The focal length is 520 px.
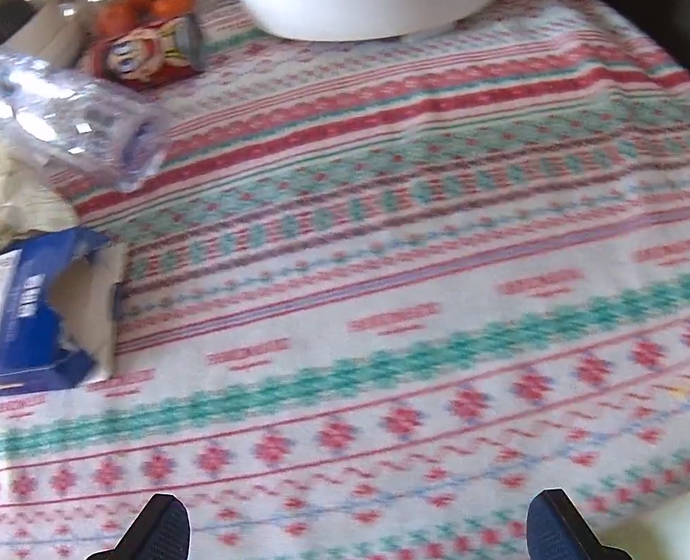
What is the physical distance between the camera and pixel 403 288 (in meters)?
0.247

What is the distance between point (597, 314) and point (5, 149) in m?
0.356

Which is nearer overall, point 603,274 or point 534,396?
point 534,396

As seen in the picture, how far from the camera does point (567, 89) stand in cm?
30.3

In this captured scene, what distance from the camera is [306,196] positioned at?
0.290 metres

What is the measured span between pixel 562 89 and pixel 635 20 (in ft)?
1.015

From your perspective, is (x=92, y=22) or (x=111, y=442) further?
(x=92, y=22)

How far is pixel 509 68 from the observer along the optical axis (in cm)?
32.3

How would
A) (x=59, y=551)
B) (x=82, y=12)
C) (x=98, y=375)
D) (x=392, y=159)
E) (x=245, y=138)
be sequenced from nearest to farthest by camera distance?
(x=59, y=551), (x=98, y=375), (x=392, y=159), (x=245, y=138), (x=82, y=12)

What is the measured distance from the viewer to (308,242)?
27.3cm

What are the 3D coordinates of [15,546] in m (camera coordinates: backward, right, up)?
(-0.206, -0.175, -0.131)

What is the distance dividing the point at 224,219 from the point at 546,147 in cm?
18.8

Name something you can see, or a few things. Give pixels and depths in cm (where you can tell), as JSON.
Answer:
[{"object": "torn blue box", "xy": [4, 317], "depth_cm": 25.6}, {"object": "small red can", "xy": [148, 54], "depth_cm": 35.3}, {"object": "clear crushed bottle", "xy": [46, 107]}]

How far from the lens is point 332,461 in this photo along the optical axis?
209 millimetres

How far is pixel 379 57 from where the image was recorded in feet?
1.152

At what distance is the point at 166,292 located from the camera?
274 millimetres

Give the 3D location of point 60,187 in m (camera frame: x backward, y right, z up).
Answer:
(-0.349, -0.213, 0.076)

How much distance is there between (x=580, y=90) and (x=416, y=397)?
0.754ft
